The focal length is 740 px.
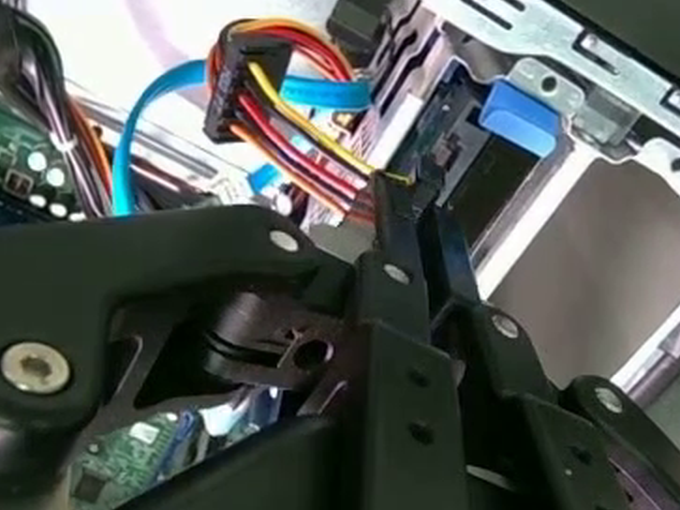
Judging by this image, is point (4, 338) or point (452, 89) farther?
point (452, 89)

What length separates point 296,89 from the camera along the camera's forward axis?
0.642 ft

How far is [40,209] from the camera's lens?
0.320 meters

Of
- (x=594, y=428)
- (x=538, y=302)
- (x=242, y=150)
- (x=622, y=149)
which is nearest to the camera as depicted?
(x=594, y=428)

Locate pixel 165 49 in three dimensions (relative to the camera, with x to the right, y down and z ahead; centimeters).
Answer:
(-7.2, -8.5, 31.2)

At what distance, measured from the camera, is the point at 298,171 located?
159 millimetres

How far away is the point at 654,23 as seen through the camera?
13.7cm

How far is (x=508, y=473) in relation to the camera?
96 millimetres

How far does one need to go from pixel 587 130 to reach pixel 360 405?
0.106 metres

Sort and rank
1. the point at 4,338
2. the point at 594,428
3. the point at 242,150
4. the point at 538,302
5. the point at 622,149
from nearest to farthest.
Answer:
the point at 4,338 → the point at 594,428 → the point at 622,149 → the point at 538,302 → the point at 242,150

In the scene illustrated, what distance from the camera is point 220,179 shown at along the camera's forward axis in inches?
13.01

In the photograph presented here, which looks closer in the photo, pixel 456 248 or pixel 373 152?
pixel 456 248

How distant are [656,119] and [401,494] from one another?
11.0 cm

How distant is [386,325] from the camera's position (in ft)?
0.327

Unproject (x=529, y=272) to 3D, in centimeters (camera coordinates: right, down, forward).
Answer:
(7.8, 0.7, 30.5)

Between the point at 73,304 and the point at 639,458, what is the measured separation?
0.261 feet

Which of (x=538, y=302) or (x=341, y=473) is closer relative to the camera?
(x=341, y=473)

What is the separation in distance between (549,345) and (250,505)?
0.205 m

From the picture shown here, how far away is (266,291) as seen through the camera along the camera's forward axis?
0.105 metres

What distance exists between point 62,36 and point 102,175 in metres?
0.085

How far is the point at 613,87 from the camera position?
147 mm

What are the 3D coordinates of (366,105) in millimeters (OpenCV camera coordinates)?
(8, -43, 216)

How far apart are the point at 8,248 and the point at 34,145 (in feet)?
0.832
